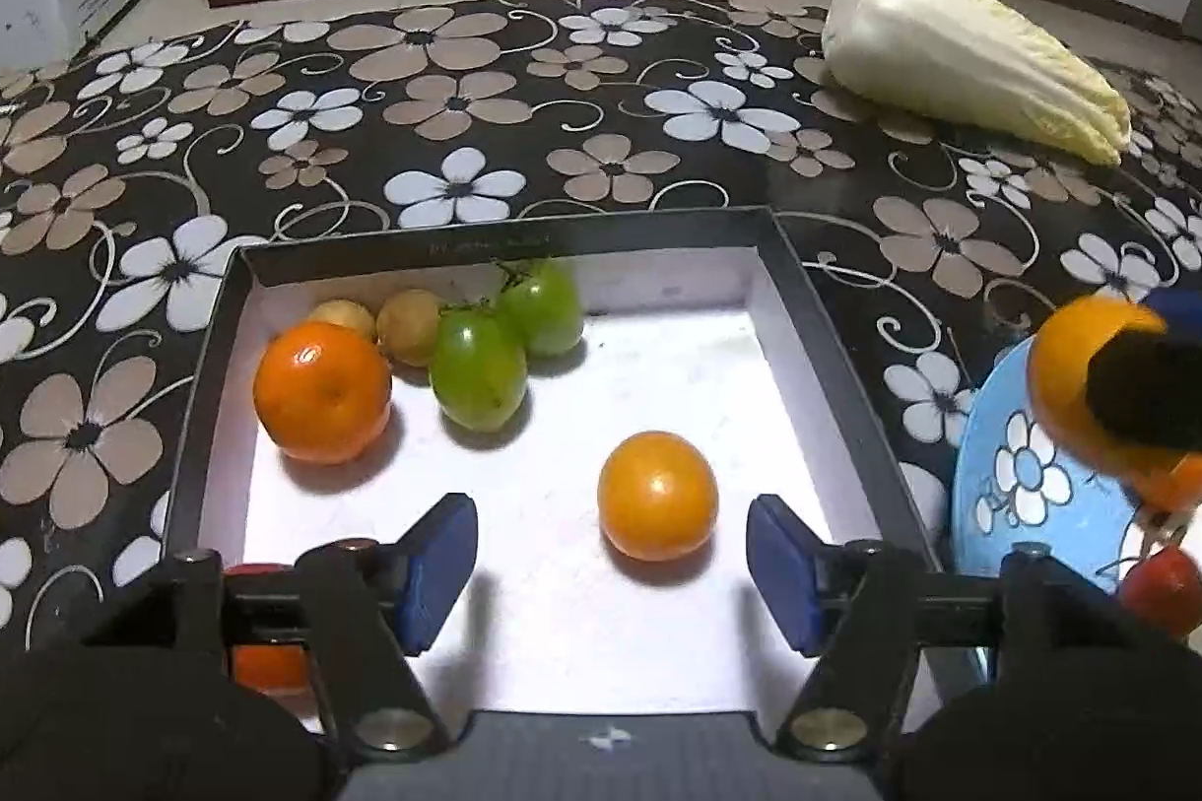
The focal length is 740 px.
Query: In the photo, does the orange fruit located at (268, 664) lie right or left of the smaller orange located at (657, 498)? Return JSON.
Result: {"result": "left"}
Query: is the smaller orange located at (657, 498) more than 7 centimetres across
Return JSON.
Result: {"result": false}
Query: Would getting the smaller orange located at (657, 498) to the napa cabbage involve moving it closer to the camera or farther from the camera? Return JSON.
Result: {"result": "farther"}
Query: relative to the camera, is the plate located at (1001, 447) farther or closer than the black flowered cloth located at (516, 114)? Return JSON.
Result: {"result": "closer"}
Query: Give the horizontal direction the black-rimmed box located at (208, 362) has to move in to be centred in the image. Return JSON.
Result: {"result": "right"}
